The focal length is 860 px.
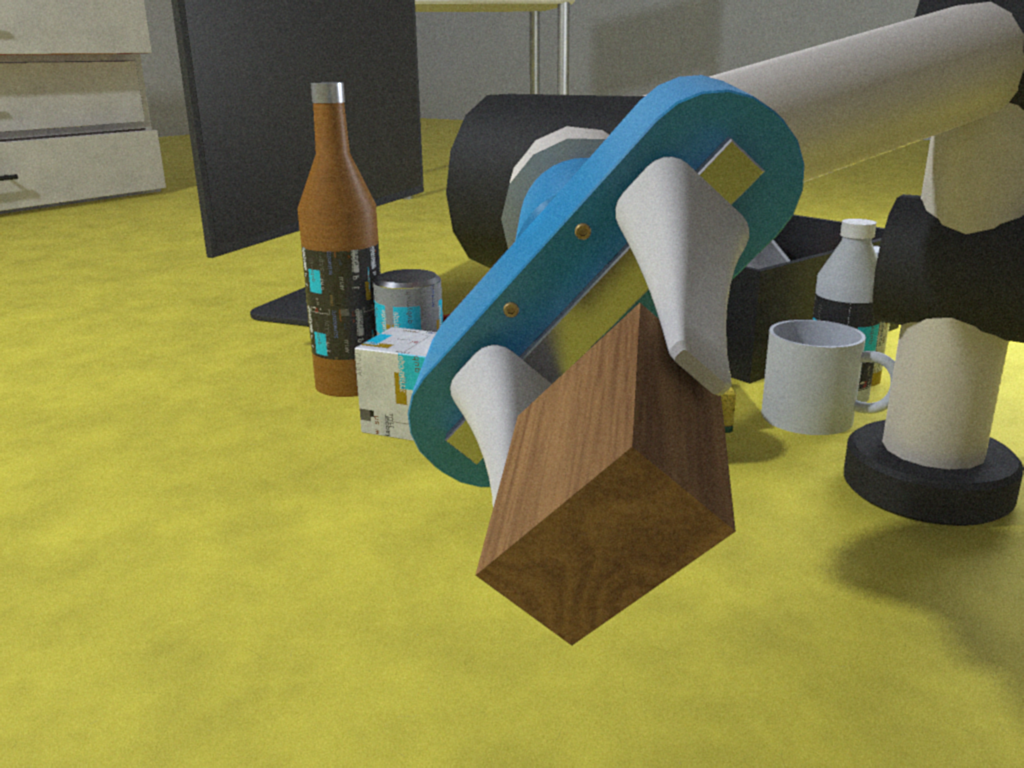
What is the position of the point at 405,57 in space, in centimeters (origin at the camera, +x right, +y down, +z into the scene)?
(-15.7, -48.2, 127.7)

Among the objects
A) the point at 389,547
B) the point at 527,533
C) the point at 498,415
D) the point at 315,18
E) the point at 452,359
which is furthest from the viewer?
the point at 315,18

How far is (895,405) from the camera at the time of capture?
656 mm

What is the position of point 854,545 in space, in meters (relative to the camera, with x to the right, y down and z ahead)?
(0.240, 0.113, 0.607)

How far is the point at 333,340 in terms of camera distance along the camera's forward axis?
860 millimetres

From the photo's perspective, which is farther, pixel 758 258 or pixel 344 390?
pixel 758 258

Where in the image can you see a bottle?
(337, 249)

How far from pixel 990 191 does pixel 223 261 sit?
47.63 inches

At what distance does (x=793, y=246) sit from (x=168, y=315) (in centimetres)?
84.6

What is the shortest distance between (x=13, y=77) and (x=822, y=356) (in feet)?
6.213

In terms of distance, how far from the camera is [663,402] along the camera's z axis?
0.553 feet

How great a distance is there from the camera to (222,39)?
0.918 m

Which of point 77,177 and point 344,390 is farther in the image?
point 77,177

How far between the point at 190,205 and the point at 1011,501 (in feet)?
6.089

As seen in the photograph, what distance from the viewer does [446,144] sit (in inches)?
130.84

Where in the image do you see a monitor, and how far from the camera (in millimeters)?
(272,111), 1009 millimeters

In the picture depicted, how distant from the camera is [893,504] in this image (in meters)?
0.641

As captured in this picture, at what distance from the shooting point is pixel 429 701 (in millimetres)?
465

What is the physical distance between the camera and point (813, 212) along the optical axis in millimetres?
1850
